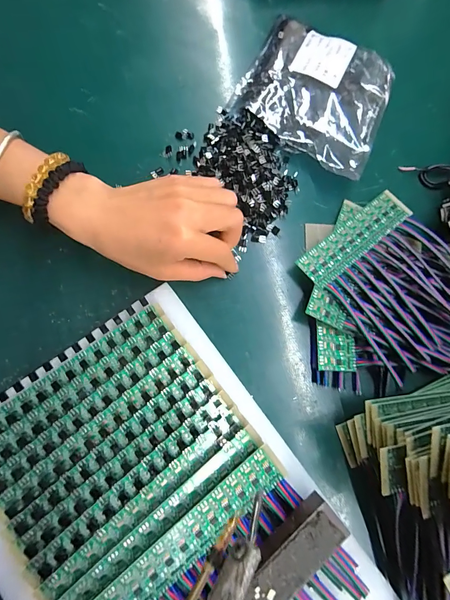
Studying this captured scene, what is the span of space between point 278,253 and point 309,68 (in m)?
0.190

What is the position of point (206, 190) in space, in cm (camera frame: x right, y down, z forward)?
(-1.4, -8.2, 24.0)

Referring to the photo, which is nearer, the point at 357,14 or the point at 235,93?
the point at 235,93

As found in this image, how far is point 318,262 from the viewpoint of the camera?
0.284 m

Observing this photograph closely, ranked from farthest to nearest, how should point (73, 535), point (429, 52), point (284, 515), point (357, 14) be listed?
point (429, 52) > point (357, 14) > point (284, 515) > point (73, 535)

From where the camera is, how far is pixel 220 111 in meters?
0.324

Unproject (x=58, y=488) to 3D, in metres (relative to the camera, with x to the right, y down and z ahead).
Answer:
(-0.111, 0.125, 0.220)

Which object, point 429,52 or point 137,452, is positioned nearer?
point 137,452

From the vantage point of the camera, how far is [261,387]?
10.70 inches

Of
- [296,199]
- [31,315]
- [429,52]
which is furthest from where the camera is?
[429,52]

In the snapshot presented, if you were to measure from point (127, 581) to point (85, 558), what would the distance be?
0.030 metres

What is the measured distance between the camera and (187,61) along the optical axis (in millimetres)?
328

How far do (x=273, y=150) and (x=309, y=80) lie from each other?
0.251 feet

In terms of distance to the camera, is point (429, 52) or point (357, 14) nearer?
point (357, 14)

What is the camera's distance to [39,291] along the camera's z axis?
26.9 cm

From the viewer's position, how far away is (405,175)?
1.091ft

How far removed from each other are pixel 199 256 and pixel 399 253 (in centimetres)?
18.7

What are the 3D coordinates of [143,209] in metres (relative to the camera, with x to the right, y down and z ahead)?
(-0.056, -0.063, 0.222)

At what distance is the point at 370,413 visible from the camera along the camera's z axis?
0.825 ft

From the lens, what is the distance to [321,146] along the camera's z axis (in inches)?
12.10

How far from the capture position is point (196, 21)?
0.344m

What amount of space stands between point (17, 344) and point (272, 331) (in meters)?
0.210

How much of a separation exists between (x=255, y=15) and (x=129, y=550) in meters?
0.510
